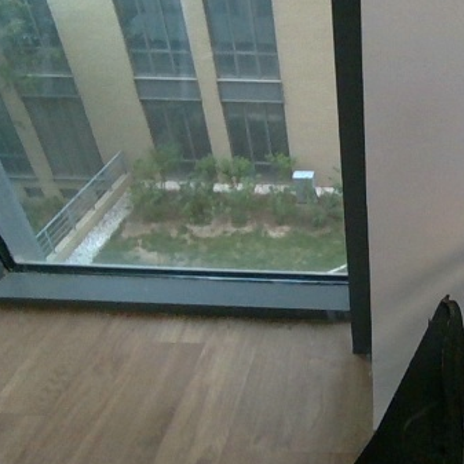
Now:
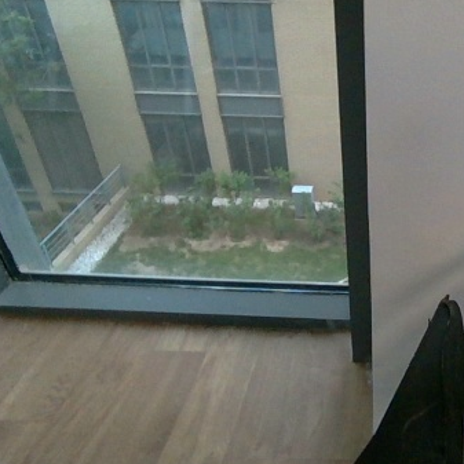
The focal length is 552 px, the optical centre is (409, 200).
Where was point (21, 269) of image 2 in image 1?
[16, 259]
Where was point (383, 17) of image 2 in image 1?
[382, 0]
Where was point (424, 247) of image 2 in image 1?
[426, 241]
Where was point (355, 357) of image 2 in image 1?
[356, 348]
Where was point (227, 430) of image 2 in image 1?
[226, 423]
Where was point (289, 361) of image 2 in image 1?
[289, 353]
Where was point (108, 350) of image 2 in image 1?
[105, 341]
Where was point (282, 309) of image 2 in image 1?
[282, 299]
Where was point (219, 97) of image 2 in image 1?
[219, 82]
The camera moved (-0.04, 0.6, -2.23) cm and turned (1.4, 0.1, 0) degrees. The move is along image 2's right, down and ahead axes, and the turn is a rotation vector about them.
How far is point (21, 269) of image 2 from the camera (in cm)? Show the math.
Match in image 1: (16, 259)
Lens distortion: too large to triangulate
Estimated depth ≈ 116.4 cm
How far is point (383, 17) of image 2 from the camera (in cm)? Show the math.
Match in image 1: (382, 0)
Lens distortion: small
With the camera's turn undone = (382, 0) rotated by (-1.4, -0.1, 0) degrees = (381, 15)
Disparity in x = 381 - 383 = -2 px, too small to triangulate
Estimated depth ≈ 45.0 cm
